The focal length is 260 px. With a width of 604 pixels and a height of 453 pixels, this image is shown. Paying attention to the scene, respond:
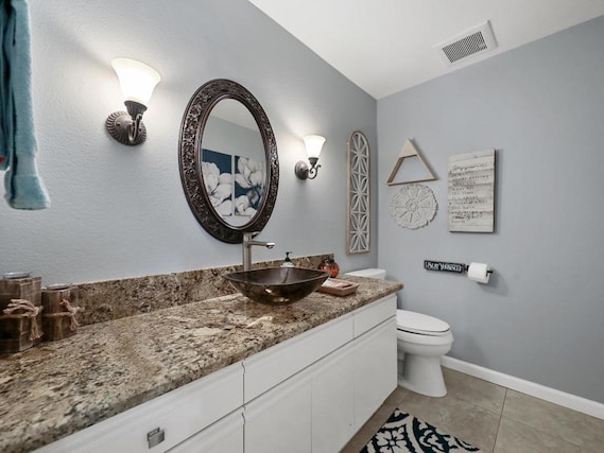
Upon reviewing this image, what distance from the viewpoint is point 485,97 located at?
6.54 feet

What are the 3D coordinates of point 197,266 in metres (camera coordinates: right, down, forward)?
(-0.53, 0.21, 1.33)

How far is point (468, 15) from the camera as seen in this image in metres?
1.60

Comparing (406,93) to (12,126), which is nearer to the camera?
(12,126)

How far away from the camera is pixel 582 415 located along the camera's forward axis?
1571mm

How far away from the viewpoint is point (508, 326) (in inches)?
73.9

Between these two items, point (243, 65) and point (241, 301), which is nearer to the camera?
point (241, 301)

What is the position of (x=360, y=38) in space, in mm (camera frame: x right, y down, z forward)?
(427, -1363, 1844)

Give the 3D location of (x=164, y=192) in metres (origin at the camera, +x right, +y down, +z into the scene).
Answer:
(-0.63, -0.16, 1.21)

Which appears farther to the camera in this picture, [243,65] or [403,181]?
[403,181]

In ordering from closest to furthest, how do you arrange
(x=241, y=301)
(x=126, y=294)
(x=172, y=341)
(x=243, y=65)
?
(x=172, y=341)
(x=126, y=294)
(x=241, y=301)
(x=243, y=65)

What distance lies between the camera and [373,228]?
2.56 m

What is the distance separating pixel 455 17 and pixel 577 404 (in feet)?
8.68

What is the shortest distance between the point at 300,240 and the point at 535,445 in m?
1.78

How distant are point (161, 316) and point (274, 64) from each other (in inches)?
64.2

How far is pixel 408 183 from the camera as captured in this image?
2.39 meters

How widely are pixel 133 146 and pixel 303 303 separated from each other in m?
1.03

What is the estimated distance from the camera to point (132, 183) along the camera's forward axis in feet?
3.70

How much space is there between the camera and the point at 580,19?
1.60 meters

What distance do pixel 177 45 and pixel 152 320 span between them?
50.0 inches

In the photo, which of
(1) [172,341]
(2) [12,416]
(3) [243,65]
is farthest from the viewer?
(3) [243,65]

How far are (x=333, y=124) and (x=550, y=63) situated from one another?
1.56 meters

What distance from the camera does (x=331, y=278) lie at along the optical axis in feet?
5.68
